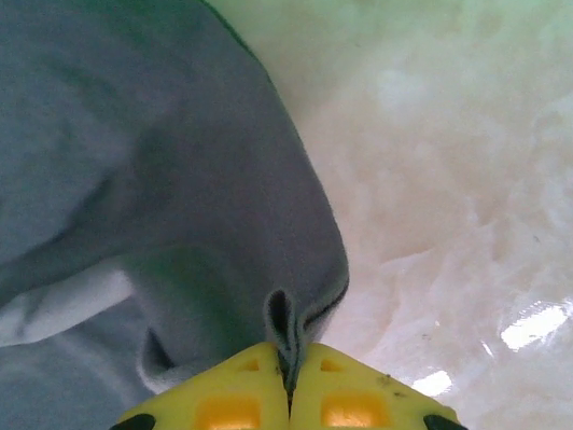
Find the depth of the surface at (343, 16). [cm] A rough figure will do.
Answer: 17 centimeters
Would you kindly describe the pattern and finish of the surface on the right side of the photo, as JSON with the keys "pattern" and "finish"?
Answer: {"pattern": "marbled", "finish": "glossy"}
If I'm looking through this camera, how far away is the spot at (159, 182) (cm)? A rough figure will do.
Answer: 18 centimeters
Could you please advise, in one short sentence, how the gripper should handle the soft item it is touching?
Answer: Keep a firm pinch on the folded edge and lift slowly so the fabric doesn't slip or snag.
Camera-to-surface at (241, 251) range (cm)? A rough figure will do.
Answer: 17 centimeters
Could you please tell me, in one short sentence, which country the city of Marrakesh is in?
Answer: Marrakesh is in Morocco.
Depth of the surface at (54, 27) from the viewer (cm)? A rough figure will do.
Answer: 18 centimeters
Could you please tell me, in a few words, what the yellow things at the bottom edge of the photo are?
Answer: The gripper's two fingers
